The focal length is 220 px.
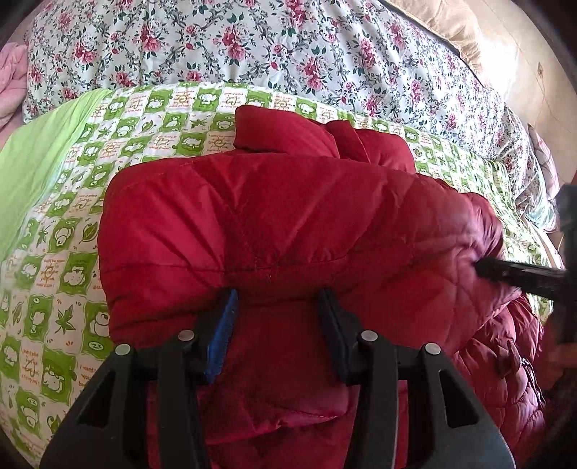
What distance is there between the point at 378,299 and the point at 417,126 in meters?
0.483

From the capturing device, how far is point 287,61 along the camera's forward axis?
285 mm

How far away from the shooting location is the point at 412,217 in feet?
0.375

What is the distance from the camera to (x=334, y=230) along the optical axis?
0.113 meters

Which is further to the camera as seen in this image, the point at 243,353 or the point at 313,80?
the point at 313,80

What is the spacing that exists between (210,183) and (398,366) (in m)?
0.118

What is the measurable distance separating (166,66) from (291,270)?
383 mm

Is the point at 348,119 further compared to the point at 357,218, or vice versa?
the point at 348,119

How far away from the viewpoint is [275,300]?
111 millimetres

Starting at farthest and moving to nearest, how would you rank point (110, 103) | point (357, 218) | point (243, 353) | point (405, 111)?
point (405, 111)
point (110, 103)
point (357, 218)
point (243, 353)

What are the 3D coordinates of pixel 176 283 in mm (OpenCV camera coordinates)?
(-48, 22, 97)

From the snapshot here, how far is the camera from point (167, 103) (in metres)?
0.267

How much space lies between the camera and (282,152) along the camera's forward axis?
0.218 m

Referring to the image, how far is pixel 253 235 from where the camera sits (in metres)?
0.108

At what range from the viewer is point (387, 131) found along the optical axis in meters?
0.361

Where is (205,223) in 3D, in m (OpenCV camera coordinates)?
(-0.036, -0.006, 0.106)

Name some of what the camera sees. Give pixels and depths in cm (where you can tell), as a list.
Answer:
- green checked quilt (65, 224)
- red jacket (288, 224): 10.9 cm

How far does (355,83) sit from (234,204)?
37.9 centimetres
